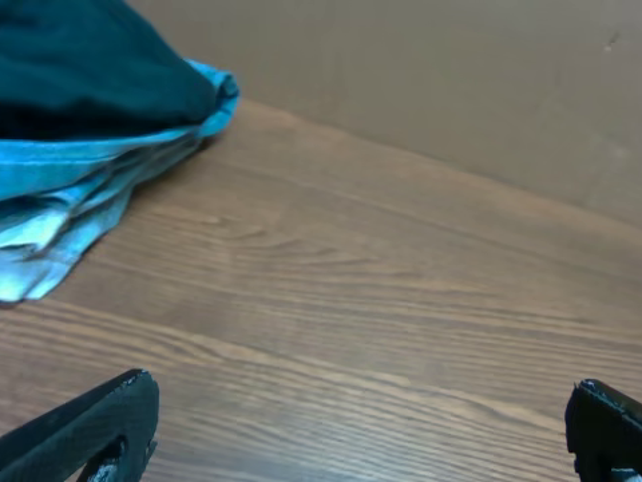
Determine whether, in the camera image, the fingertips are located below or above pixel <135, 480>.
above
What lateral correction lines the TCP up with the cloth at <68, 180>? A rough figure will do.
left by 7 inches
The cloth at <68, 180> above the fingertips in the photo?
yes
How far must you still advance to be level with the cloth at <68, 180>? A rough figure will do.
roughly 7 inches
